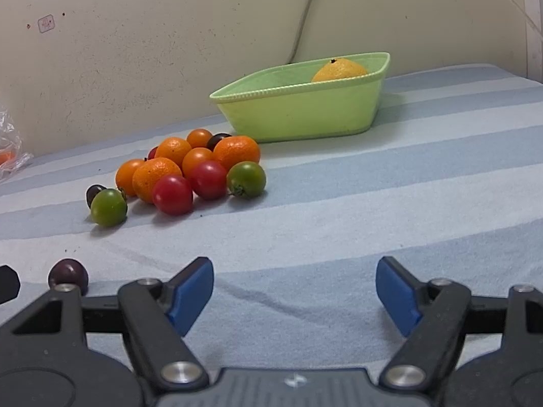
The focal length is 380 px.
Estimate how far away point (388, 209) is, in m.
0.218
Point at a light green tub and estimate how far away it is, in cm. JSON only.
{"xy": [302, 102], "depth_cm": 31.8}
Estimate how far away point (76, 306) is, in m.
0.073
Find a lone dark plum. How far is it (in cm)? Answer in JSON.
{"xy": [69, 276], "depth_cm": 18.9}
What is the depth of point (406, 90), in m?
0.432
